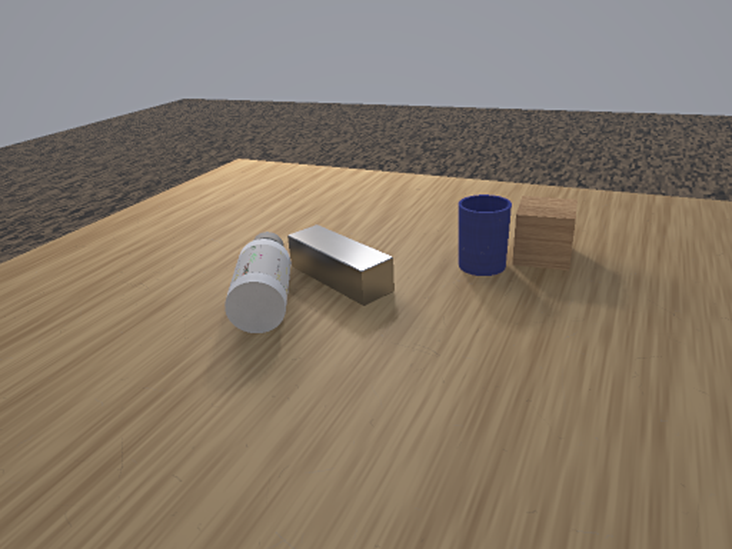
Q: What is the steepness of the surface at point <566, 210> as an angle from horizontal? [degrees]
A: 1
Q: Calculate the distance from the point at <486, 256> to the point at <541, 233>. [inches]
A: 2
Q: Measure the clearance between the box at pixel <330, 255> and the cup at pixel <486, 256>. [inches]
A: 3
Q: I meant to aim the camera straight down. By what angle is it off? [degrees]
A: 62
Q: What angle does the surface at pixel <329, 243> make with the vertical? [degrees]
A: 90
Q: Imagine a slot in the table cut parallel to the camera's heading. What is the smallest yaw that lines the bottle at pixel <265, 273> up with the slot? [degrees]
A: 2
